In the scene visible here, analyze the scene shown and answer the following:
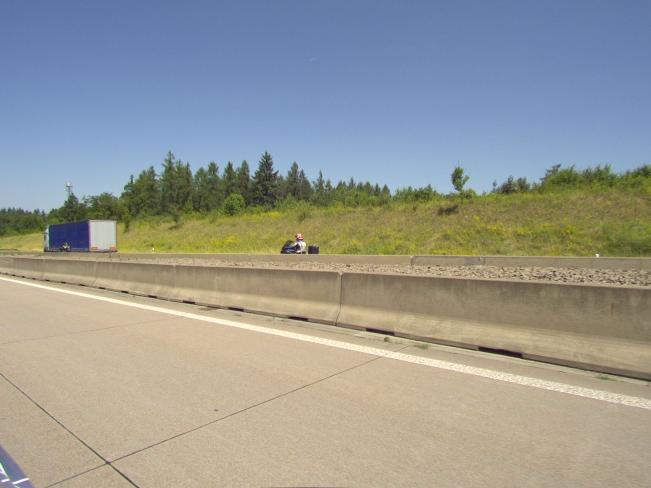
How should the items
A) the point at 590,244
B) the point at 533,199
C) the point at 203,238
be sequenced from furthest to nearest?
the point at 203,238 → the point at 533,199 → the point at 590,244

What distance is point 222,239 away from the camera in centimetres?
5229

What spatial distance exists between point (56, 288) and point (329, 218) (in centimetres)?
3113

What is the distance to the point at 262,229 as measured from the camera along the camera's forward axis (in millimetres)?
49707

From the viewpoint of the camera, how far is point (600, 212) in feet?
91.9

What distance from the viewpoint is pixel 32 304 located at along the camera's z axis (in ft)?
35.5

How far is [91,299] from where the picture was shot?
11.9 m

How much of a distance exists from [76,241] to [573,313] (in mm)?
45259

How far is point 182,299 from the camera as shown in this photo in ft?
35.9

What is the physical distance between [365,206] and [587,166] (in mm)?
27510

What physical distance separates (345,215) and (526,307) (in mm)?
37281

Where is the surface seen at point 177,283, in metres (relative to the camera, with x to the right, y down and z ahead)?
(-4.22, 1.08, 11.38)

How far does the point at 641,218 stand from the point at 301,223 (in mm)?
30420

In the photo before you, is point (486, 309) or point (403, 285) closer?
point (486, 309)

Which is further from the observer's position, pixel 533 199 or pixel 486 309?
pixel 533 199

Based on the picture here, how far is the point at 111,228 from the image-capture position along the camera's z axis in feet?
122

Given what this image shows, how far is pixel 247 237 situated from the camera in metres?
48.4

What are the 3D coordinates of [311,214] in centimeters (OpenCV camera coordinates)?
(-165, -334, 4702)

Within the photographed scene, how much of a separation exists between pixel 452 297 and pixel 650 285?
2663mm

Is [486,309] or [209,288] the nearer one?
[486,309]

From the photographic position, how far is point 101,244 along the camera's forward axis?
126 ft

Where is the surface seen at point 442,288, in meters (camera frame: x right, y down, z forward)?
(1.83, 0.68, 6.45)

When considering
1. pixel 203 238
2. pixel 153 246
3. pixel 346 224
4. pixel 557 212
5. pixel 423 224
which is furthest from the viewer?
pixel 153 246
